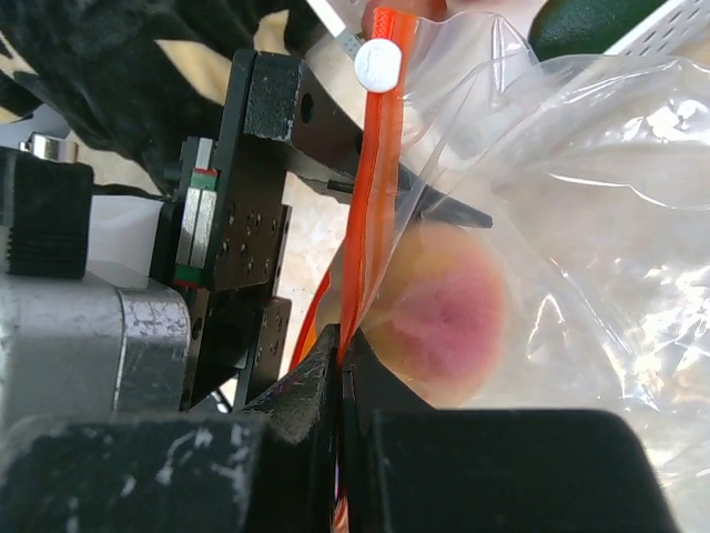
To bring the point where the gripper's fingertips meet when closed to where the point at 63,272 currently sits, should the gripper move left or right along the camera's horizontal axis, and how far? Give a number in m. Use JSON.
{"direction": "left", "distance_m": 0.046}

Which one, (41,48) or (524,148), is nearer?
(524,148)

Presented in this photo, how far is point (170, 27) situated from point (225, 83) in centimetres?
5.5

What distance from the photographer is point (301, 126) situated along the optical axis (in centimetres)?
10.9

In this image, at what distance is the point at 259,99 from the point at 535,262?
0.826 ft

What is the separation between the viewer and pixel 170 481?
31mm

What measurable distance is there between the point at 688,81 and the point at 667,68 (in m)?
0.016

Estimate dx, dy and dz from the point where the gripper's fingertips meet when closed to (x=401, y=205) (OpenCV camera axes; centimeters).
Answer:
(2.0, -4.3, 0.6)

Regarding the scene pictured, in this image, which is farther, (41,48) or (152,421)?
(41,48)

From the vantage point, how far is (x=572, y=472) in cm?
3.1

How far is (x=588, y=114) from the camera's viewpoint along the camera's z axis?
0.282 metres

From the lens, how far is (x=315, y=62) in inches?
16.21

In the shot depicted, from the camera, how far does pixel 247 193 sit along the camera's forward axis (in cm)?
12.1

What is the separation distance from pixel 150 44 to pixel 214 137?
0.266 feet

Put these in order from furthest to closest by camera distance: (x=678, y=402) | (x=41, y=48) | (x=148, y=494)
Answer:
(x=41, y=48)
(x=678, y=402)
(x=148, y=494)

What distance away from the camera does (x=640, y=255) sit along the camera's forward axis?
0.931 feet

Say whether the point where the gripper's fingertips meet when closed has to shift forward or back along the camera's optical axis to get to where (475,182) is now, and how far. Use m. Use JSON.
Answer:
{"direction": "forward", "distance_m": 0.153}

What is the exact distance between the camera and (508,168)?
30.1 centimetres

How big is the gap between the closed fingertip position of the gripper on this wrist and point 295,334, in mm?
246

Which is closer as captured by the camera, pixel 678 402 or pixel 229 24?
pixel 678 402

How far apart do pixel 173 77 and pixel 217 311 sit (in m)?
0.267

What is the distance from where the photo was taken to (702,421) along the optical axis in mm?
268

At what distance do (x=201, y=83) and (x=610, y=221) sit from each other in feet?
1.062

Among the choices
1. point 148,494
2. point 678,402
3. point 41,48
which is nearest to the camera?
point 148,494

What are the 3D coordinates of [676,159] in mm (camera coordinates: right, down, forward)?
(207, -71, 277)

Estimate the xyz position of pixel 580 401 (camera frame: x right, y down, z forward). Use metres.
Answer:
(0.152, 0.088, 0.290)

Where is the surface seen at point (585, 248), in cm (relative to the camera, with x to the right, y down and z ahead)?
(15.7, -1.5, 29.4)
